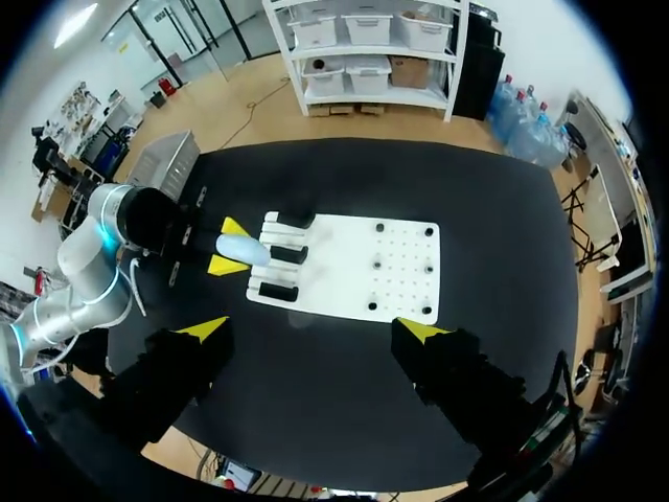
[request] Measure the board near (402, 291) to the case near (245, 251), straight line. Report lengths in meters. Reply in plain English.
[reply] The straight-line distance between the board near (402, 291) and the case near (245, 251) is 0.223 m.
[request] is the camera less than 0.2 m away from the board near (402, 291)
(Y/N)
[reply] N.
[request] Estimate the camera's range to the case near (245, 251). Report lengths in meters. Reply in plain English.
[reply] Judging by eye, the case near (245, 251) is 0.195 m from the camera.
